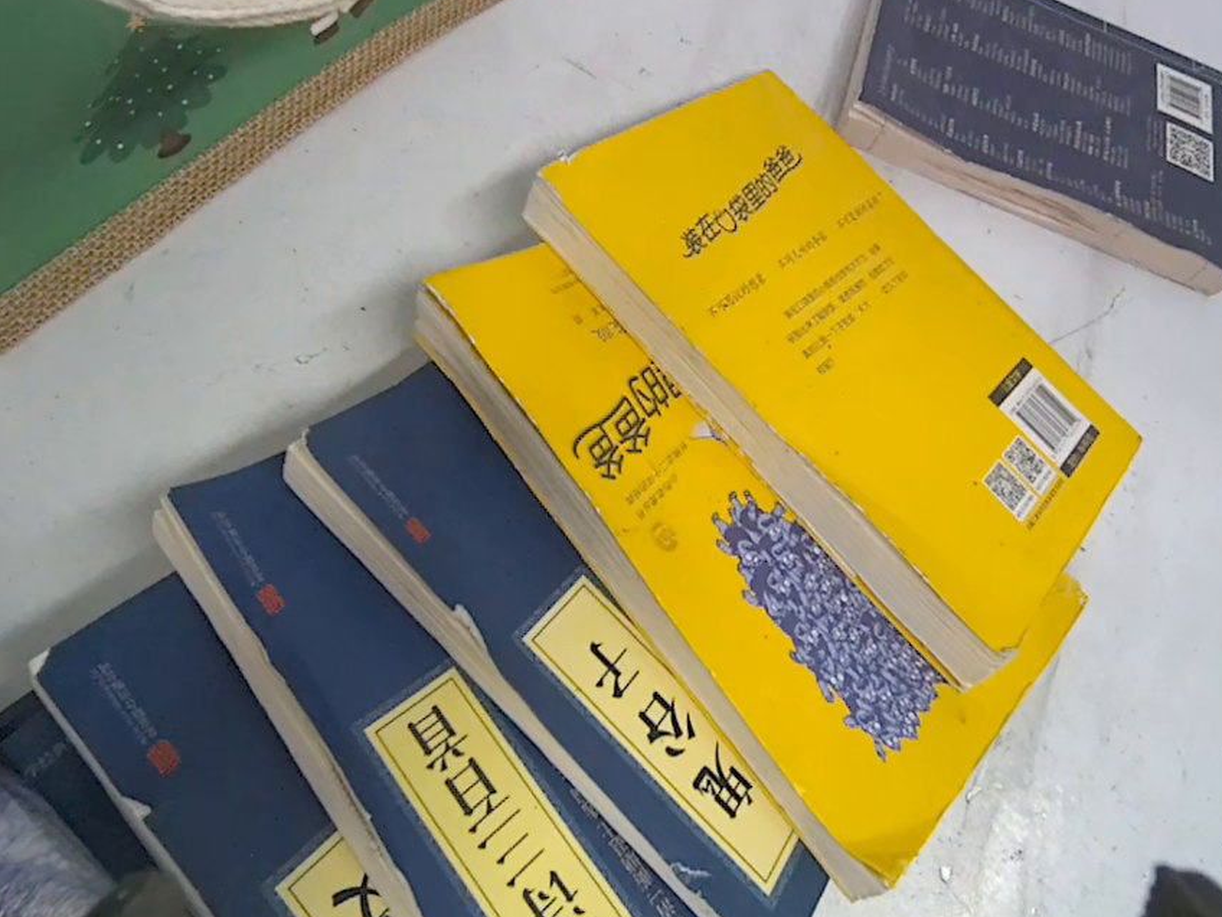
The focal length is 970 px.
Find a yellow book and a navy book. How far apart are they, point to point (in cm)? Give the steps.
Yellow book: pixel (937, 444), depth ~ 32.6 cm
Navy book: pixel (1015, 95), depth ~ 44.1 cm
Offset across the image ~ 15.6 cm
Depth offset = 44.1 - 32.6 = 11.5 cm
Straight-line distance = sqrt(offset across the image**2 + depth offset**2) = sqrt(15.6**2 + 11.5**2) = 19.4 cm
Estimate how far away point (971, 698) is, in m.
0.298
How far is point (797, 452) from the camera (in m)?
0.302
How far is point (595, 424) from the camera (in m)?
0.296
